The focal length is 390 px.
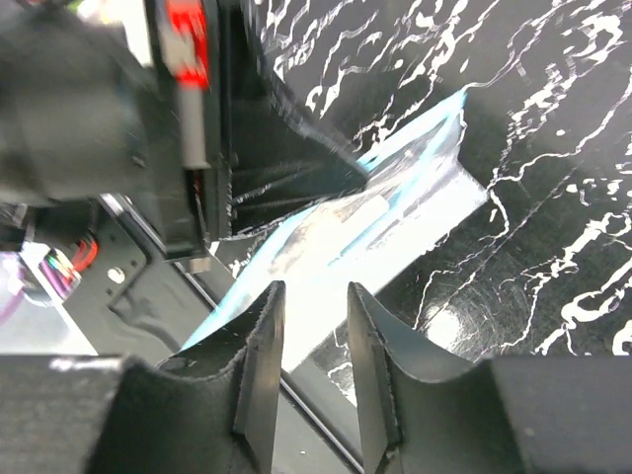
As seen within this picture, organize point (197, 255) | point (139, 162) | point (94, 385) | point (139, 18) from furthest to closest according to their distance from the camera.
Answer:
point (197, 255), point (139, 162), point (139, 18), point (94, 385)

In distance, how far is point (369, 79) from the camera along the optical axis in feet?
1.22

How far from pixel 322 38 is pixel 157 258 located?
28.0 centimetres

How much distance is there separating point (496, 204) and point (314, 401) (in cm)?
23.3

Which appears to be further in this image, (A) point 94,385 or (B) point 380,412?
(B) point 380,412

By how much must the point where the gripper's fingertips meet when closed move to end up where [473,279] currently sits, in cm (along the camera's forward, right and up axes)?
(17.4, 13.0, -1.3)

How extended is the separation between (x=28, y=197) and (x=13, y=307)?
0.42 metres

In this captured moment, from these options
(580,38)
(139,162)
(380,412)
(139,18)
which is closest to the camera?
(380,412)

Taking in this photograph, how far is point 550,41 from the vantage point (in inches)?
13.19

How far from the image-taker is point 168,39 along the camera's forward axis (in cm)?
9.4

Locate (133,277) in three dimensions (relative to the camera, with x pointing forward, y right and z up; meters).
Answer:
(0.396, -0.191, -0.038)

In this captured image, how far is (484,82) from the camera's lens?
344mm

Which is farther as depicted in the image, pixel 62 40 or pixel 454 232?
pixel 454 232

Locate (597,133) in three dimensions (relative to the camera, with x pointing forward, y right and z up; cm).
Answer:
(31.6, 23.0, 8.9)

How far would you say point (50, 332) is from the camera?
1.359ft

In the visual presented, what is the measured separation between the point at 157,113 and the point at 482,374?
100mm

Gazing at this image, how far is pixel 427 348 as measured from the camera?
0.278ft

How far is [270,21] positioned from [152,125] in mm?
364

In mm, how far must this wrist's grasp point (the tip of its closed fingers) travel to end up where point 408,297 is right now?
202

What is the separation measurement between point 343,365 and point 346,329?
32mm

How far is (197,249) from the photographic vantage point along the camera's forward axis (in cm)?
14.6

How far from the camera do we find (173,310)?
0.38 m

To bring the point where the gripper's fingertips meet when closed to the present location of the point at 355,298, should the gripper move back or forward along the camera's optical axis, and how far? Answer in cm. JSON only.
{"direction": "back", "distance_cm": 2.3}

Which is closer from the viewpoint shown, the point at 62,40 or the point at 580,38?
the point at 62,40

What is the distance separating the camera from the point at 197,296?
0.38 meters

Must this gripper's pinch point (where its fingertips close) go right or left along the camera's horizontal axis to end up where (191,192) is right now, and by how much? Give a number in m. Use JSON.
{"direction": "left", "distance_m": 0.042}

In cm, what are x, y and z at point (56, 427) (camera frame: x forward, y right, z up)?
(3.0, -2.1, -1.5)
